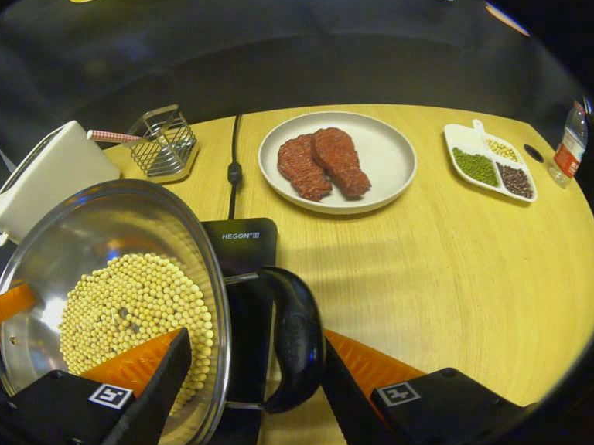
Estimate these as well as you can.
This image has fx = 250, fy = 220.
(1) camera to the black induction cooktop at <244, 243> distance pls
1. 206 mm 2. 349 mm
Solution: 1
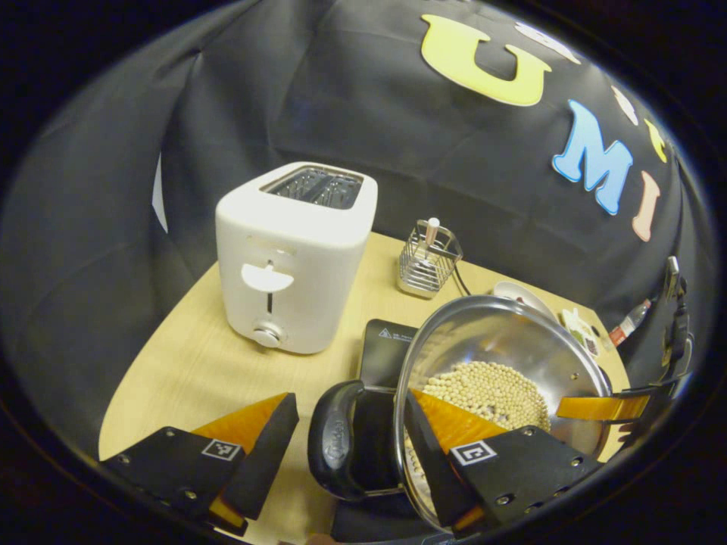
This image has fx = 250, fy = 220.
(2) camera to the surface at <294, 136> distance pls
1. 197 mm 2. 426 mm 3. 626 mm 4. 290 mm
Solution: 2
